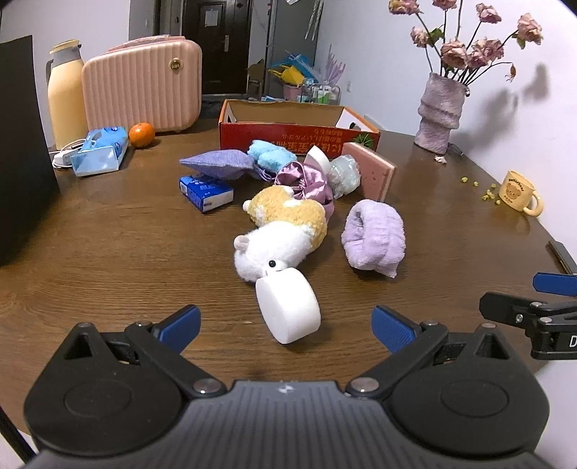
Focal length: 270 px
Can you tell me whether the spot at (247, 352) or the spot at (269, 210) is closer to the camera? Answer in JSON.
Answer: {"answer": "spot at (247, 352)"}
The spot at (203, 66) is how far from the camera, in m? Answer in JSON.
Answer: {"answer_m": 3.874}
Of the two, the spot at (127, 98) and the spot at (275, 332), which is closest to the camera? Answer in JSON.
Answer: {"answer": "spot at (275, 332)"}
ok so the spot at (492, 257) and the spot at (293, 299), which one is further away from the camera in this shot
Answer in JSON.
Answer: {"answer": "spot at (492, 257)"}
